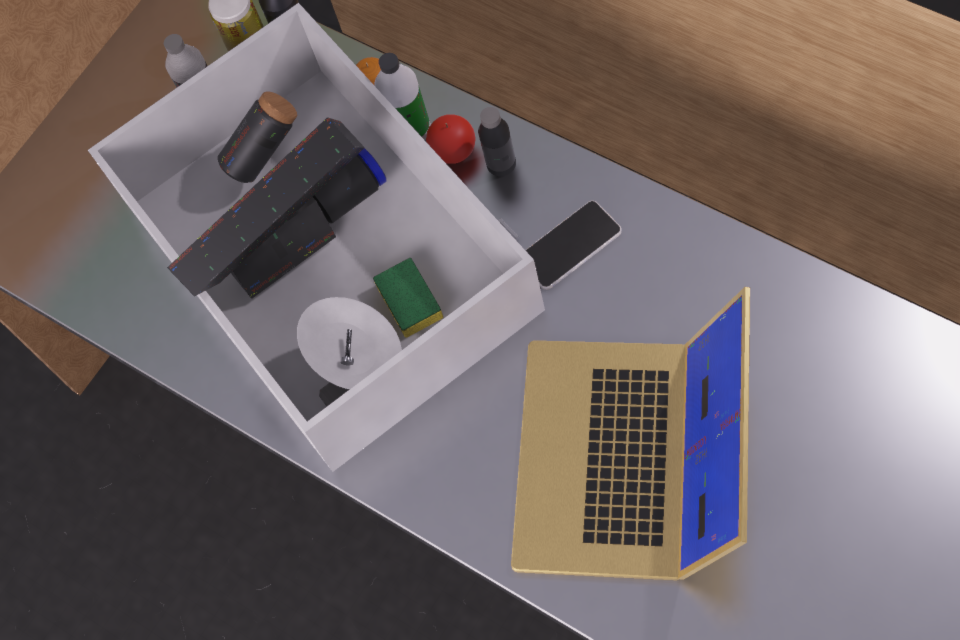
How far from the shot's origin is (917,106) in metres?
2.293

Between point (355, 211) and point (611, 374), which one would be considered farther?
point (355, 211)

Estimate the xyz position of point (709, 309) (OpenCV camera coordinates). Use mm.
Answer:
(342, -16, 2199)

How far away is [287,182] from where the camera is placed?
1995 mm

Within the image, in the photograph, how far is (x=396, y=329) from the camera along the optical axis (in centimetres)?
225.1

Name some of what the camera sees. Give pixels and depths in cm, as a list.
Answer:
- jar (350, 186): 229.2 cm

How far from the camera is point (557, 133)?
3.097m

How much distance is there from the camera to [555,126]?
3074 mm

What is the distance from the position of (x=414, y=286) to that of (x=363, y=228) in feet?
0.513

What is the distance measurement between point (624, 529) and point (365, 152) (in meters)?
0.715

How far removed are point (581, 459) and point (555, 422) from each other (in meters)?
0.069

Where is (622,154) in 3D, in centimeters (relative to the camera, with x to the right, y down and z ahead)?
(29.0, -33.7, 300.8)

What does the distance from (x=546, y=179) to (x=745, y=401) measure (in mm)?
581

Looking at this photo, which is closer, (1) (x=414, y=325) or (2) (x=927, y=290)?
(1) (x=414, y=325)

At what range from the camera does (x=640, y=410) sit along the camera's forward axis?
2134mm

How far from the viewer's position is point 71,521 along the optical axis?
2.884 meters

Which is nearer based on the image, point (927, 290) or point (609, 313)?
point (609, 313)

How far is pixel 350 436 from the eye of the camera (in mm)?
2122
